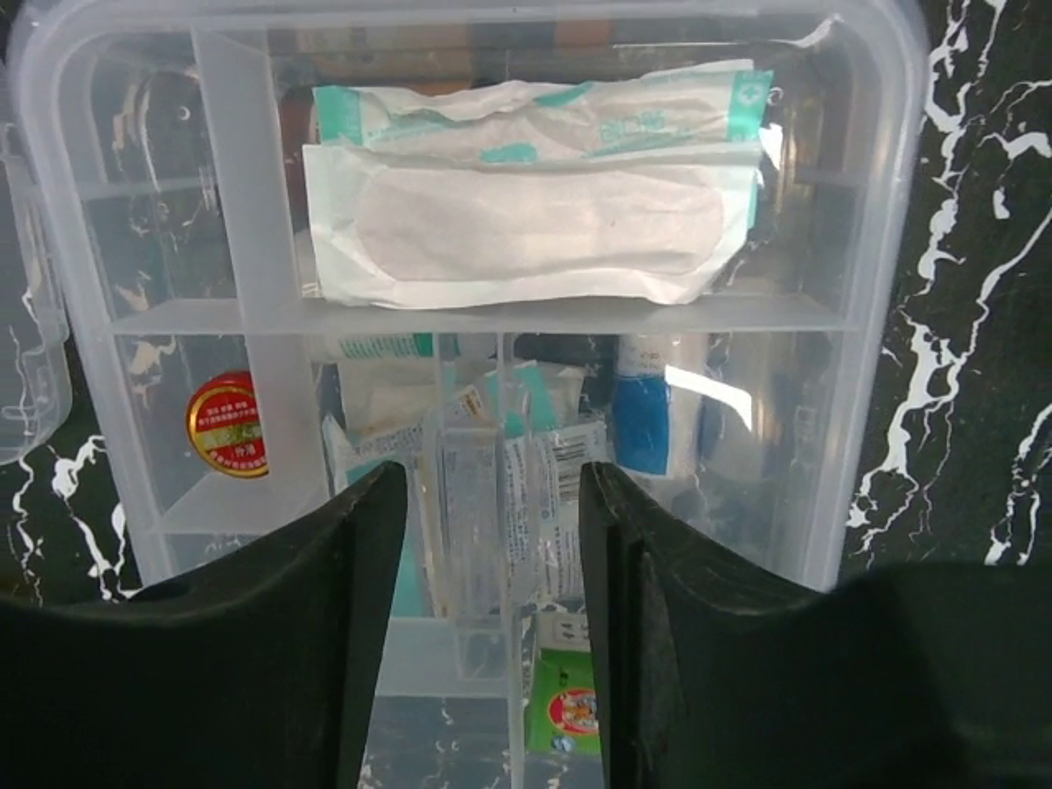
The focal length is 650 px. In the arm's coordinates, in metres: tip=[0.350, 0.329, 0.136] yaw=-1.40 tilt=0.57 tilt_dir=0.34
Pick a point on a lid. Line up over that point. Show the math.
Lid: at (35, 377)
Where the gripper would land: (523, 370)
Error right in the image: about -0.209 m
Error up in the image: about -0.016 m
Image right, in the arm's axes = (cos(yaw), sin(yaw)) = (cos(-1.40), sin(-1.40)) = (0.170, -0.985)
Image up, in the arm's axes = (-sin(yaw), cos(yaw)) = (0.985, 0.170)
Move = error right * image right + error up * image up = -0.209 * (0.170, -0.985) + (-0.016) * (0.985, 0.170) = (-0.051, 0.203) m
Target = tip + move = (0.350, 0.329) + (-0.051, 0.203) = (0.299, 0.532) m
Length of the move = sqrt((-0.051)^2 + 0.203^2) = 0.209 m
Lined up before the move (within 0.02 m)? 0.209 >= 0.02, so no
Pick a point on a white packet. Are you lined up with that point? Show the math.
White packet: at (415, 234)
Where the gripper would land: (523, 370)
Error right in the image: about -0.014 m
Error up in the image: about 0.053 m
Image right, in the arm's axes = (cos(yaw), sin(yaw)) = (cos(-1.40), sin(-1.40)) = (0.170, -0.985)
Image up, in the arm's axes = (-sin(yaw), cos(yaw)) = (0.985, 0.170)
Move = error right * image right + error up * image up = -0.014 * (0.170, -0.985) + 0.053 * (0.985, 0.170) = (0.050, 0.023) m
Target = tip + move = (0.350, 0.329) + (0.050, 0.023) = (0.400, 0.352) m
Length of the move = sqrt(0.050^2 + 0.023^2) = 0.055 m
Lined up (within 0.02 m)? 0.055 >= 0.02, so no
